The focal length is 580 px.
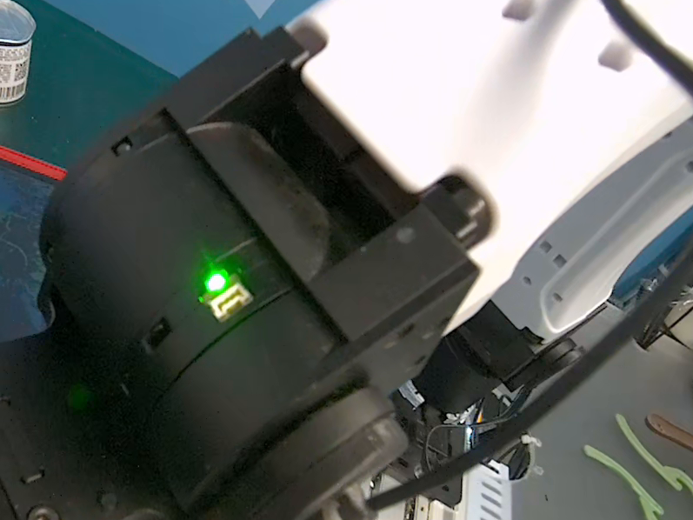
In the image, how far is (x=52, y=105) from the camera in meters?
0.527

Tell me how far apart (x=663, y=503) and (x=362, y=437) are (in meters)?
0.592

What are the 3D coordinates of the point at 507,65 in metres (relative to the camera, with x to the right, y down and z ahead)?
(0.031, -0.038, 0.147)

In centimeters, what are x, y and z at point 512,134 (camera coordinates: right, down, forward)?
(3.1, -2.3, 14.1)

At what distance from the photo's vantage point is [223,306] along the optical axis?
11.5 cm

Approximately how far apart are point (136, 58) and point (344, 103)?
0.602 meters

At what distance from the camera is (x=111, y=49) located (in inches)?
25.30

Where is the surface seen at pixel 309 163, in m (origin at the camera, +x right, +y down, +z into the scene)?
(-0.009, -0.019, 0.134)

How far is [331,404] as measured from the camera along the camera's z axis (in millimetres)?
116

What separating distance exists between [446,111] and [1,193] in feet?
1.345

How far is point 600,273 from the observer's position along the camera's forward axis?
37.4cm

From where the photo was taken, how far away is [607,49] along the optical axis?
15.4 centimetres

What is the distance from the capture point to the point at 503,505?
20.12 inches

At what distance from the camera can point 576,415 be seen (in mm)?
641

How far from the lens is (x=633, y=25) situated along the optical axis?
15.0 centimetres
